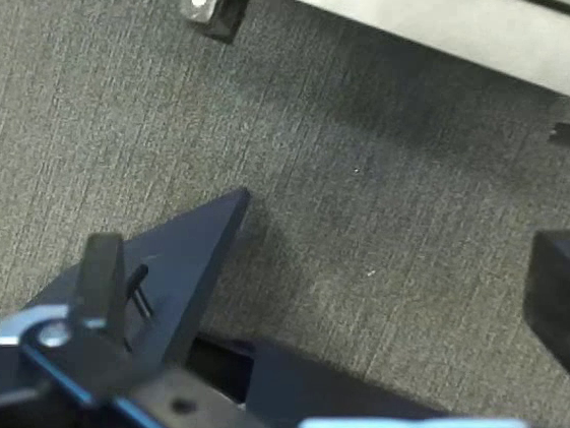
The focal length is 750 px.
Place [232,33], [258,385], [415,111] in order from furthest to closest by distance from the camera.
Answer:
[415,111] > [258,385] > [232,33]

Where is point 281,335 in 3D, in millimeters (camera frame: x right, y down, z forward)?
(-8, 200, 1240)

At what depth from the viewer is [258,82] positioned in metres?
1.165

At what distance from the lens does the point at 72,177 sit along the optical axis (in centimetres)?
122.7

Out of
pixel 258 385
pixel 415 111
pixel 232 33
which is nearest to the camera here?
pixel 232 33

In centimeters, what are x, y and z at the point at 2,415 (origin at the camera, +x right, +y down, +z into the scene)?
(-4.2, 3.0, 10.8)

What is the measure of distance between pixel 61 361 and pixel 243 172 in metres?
1.092

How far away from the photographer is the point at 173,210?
1218 mm

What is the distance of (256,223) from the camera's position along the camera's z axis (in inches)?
47.51

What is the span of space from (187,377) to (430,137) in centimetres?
109.7

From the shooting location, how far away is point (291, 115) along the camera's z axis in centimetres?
117.0

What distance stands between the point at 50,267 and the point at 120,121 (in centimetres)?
28.9

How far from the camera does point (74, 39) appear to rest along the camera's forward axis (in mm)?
1181

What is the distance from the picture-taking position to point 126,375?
0.325ft

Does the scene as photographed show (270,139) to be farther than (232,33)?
Yes

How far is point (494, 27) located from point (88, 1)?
0.915 m

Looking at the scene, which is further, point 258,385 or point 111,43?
point 111,43

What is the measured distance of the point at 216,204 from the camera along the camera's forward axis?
1.017 metres

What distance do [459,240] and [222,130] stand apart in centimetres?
40.5

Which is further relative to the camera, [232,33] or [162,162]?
[162,162]

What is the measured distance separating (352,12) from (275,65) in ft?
2.524

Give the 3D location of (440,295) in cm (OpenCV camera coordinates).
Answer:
(23.8, 12.6, 120.5)

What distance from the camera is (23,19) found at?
1.184 metres
